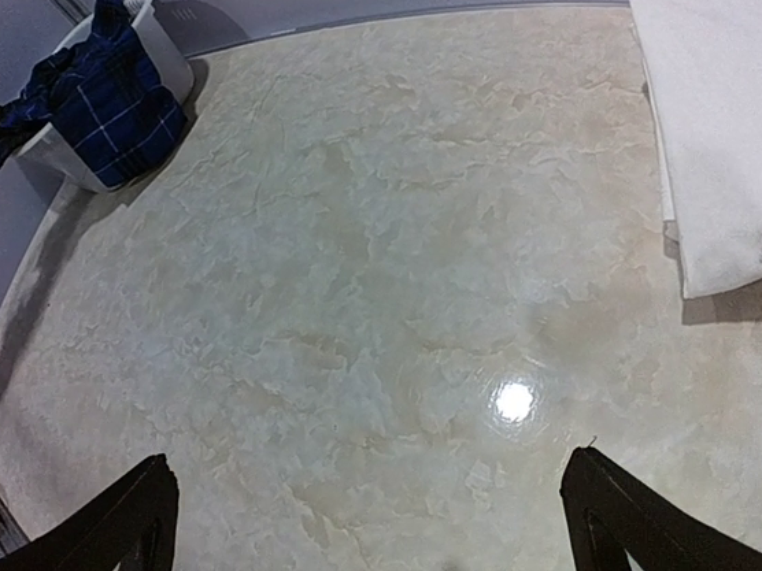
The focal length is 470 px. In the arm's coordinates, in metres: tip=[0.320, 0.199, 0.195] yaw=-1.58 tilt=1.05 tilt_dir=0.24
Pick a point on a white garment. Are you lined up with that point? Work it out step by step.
White garment: pixel (717, 28)
Where the gripper would land if lowered straight down: (499, 492)
Gap right in the image: about 0.204 m
Gap up in the image: about 0.220 m
Image right, in the arm's axes = (cos(yaw), sin(yaw)) = (cos(-1.58), sin(-1.58)) = (-0.009, -1.000)
Image up, in the arm's axes = (-sin(yaw), cos(yaw)) = (1.000, -0.009)
Move = gap right * image right + gap up * image up = 0.204 * (-0.009, -1.000) + 0.220 * (1.000, -0.009) = (0.218, -0.206) m
Goal = tip + move = (0.320, 0.199) + (0.218, -0.206) = (0.538, -0.007) m
Length of the move = sqrt(0.218^2 + (-0.206)^2) = 0.300 m
Lined up (within 0.02 m)? 0.300 >= 0.02, so no
